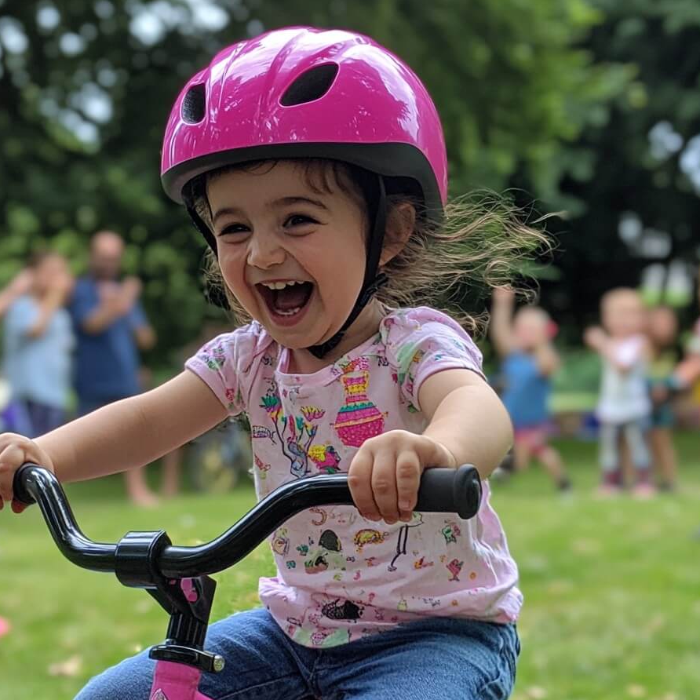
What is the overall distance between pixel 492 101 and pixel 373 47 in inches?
473

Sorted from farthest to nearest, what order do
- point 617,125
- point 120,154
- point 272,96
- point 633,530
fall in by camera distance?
1. point 617,125
2. point 120,154
3. point 633,530
4. point 272,96

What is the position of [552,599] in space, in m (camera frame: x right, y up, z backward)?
(0.94, -1.16, -5.81)

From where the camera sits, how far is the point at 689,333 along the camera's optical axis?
2115 cm

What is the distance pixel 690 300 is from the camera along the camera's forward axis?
21.2 metres

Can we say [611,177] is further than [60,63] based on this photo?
Yes

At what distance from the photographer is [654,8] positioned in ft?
58.6

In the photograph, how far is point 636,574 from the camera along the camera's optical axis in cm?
644

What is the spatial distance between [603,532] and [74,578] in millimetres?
3287

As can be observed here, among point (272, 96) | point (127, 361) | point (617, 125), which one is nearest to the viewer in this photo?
point (272, 96)

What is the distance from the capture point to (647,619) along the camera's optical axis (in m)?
5.40

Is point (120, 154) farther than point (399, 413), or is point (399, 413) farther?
point (120, 154)

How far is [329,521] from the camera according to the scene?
220 cm

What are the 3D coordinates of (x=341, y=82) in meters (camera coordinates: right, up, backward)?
(-0.01, 0.47, -2.17)

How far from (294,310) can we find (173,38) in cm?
1272

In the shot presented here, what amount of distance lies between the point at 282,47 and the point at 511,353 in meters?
9.97

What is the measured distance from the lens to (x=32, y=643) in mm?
5056

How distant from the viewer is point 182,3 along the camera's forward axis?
46.3ft

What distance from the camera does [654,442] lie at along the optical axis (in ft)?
37.4

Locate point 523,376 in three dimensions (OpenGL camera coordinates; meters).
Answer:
(1.64, -0.25, -11.79)

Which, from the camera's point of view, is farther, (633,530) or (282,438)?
(633,530)

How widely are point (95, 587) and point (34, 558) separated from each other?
0.98 metres

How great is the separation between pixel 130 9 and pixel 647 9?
7812 millimetres
